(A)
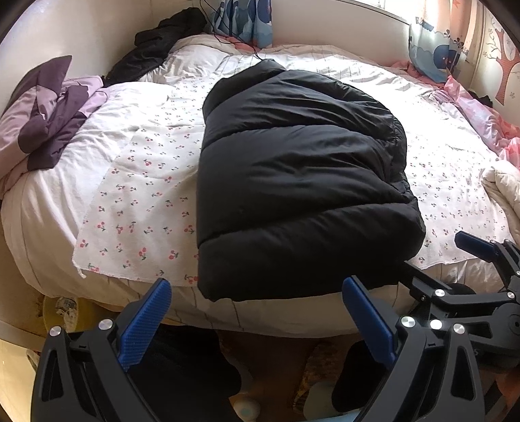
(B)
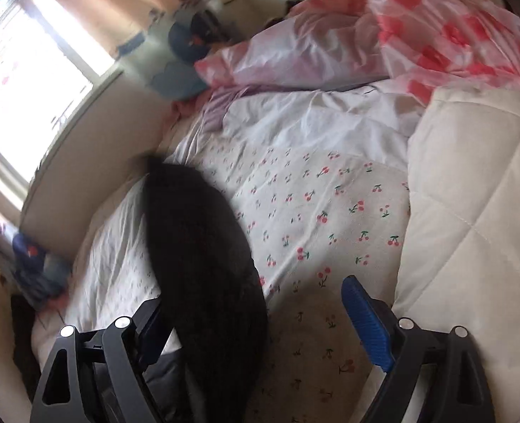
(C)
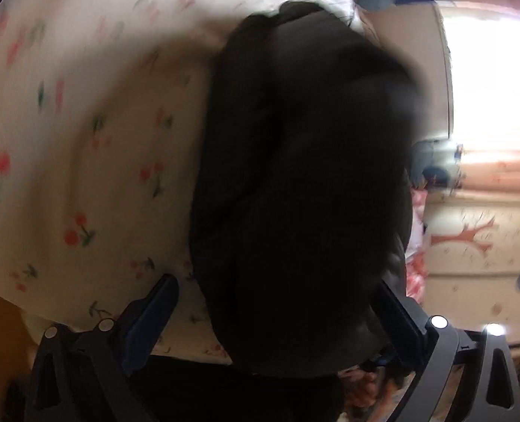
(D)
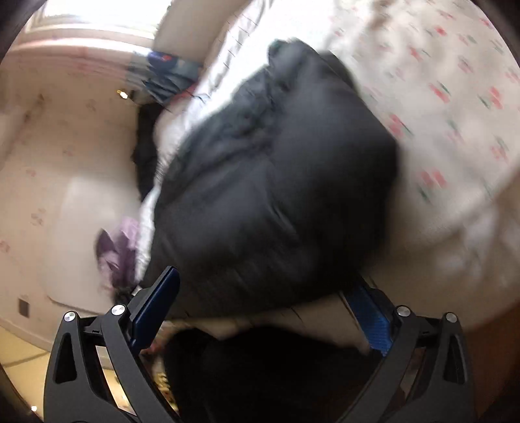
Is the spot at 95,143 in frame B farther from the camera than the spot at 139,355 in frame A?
yes
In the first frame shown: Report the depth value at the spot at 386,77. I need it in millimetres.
681 mm
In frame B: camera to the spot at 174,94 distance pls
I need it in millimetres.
709 mm
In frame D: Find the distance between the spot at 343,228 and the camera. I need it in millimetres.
107 mm
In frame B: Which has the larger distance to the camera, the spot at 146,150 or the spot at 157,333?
the spot at 146,150
